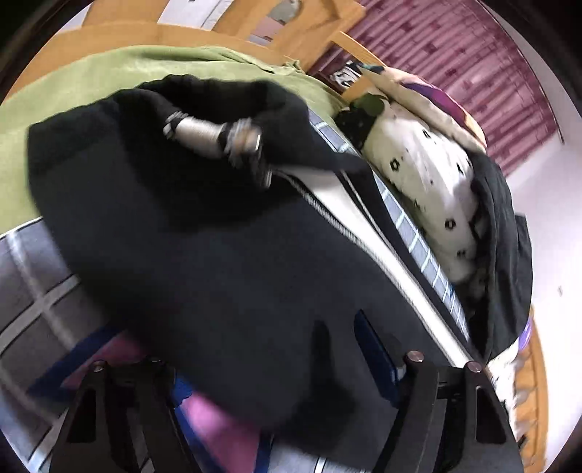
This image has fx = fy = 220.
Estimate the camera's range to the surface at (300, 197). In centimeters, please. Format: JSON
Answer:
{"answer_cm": 17.4}
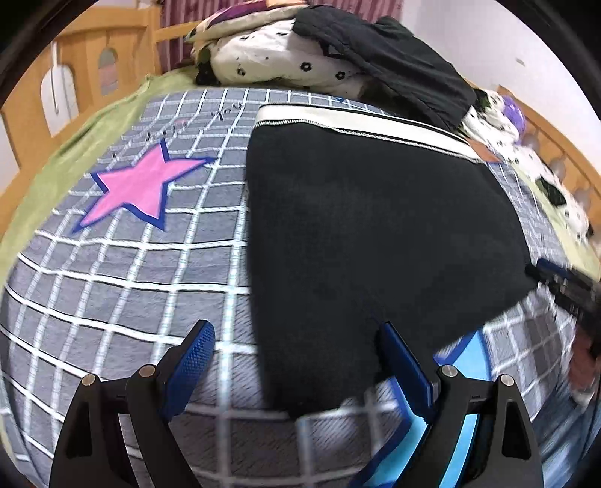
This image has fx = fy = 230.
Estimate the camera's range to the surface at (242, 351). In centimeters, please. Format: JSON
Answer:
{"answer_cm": 12.1}
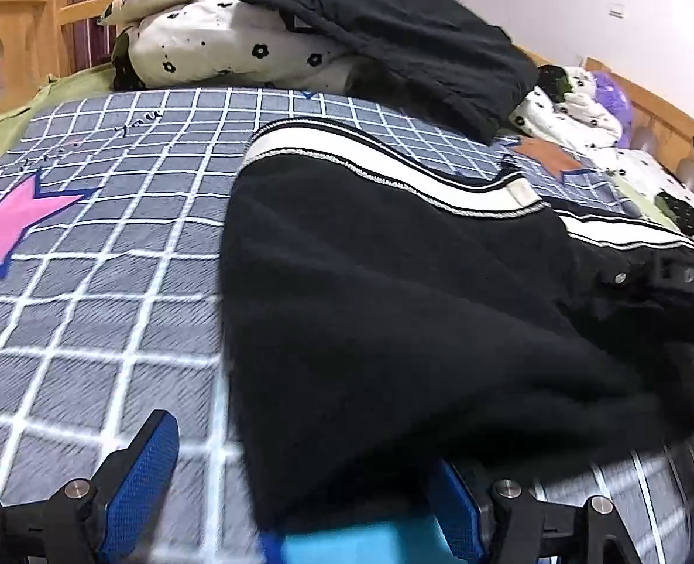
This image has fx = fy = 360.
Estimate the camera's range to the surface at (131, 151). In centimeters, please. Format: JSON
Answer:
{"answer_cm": 29.4}
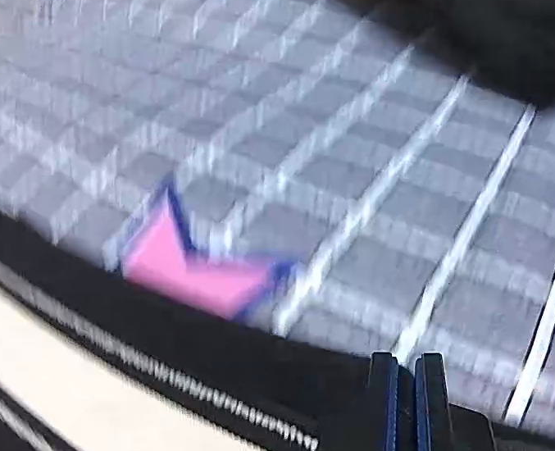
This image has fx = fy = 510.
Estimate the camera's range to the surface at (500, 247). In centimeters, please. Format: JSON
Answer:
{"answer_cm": 18.2}
